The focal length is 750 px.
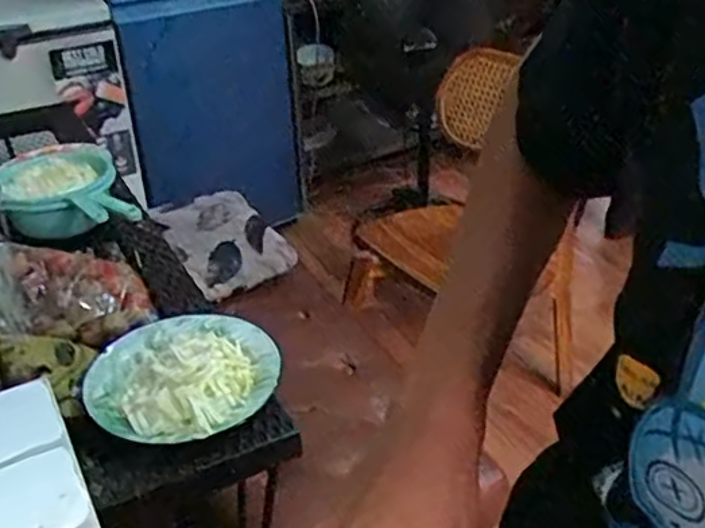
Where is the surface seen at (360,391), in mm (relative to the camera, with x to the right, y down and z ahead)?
(15, 234, 1372)

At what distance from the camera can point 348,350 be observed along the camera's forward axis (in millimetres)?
1464

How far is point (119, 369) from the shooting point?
2.718 feet

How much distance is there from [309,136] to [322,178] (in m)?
0.173

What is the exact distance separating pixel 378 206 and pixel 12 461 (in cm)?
218.9

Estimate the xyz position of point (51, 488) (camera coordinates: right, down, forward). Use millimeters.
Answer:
(-200, 149, 490)

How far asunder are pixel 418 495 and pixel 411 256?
4.837 ft

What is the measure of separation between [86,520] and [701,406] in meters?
0.371

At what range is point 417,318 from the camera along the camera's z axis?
70.84 inches

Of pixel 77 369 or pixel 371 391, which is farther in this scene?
pixel 371 391

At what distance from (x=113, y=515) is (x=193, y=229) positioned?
0.922 metres

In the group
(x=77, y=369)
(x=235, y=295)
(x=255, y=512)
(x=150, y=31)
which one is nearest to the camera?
(x=77, y=369)

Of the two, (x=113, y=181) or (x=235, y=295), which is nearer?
(x=113, y=181)

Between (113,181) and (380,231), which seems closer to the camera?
(113,181)

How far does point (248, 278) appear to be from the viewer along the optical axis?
1568mm

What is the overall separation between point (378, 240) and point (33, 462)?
1.301 metres

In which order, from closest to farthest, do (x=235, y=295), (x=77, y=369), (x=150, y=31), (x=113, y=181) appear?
(x=77, y=369) < (x=113, y=181) < (x=235, y=295) < (x=150, y=31)

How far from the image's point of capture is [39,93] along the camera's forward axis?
67.60 inches

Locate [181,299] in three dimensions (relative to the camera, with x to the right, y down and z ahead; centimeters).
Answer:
(-23.6, 4.9, 102.2)

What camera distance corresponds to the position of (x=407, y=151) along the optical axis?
104.23 inches

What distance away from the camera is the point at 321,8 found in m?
2.388

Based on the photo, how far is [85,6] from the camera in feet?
6.149

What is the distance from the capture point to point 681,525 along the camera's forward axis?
30.3 cm
